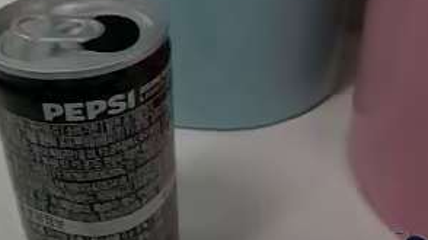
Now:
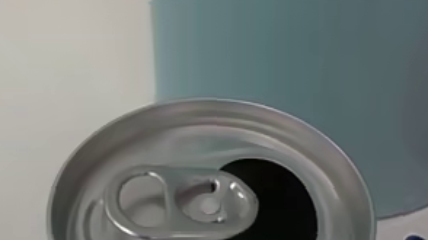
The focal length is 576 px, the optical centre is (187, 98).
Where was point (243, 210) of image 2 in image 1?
[95, 30]
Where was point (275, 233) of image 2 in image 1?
[111, 39]
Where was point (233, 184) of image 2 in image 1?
[92, 22]
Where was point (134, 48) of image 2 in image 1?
hidden
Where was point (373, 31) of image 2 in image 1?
out of view
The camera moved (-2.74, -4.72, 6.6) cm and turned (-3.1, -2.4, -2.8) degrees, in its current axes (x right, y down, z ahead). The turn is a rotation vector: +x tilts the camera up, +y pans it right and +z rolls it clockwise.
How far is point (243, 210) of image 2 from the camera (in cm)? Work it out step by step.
In image 1: (95, 30)
Lens distortion: small
Corrected for the turn = (95, 30) rotated by (3.1, 2.4, 2.8) degrees = (123, -5)
Disparity in y = -5 − 210 = -215 px
Pixels from centre = -5 − 98 = -103 px
Depth = (focal length × move down − pixels from centre × move ahead) ÷ disparity = (576 × (-4.72) − (-103) × 6.6) ÷ (-215) = (-2718.72 − (-679.8)) ÷ (-215) = -2038.92 ÷ (-215) = 9.5 cm
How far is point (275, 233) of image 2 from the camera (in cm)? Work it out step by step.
In image 1: (111, 39)
Lens distortion: small
Corrected for the turn = (111, 39) rotated by (3.1, 2.4, 2.8) degrees = (139, 5)
Disparity in y = 5 − 233 = -228 px
Pixels from centre = 5 − 98 = -93 px
Depth = (focal length × move down − pixels from centre × move ahead) ÷ disparity = (576 × (-4.72) − (-93) × 6.6) ÷ (-228) = (-2718.72 − (-613.8)) ÷ (-228) = -2104.92 ÷ (-228) = 9.2 cm
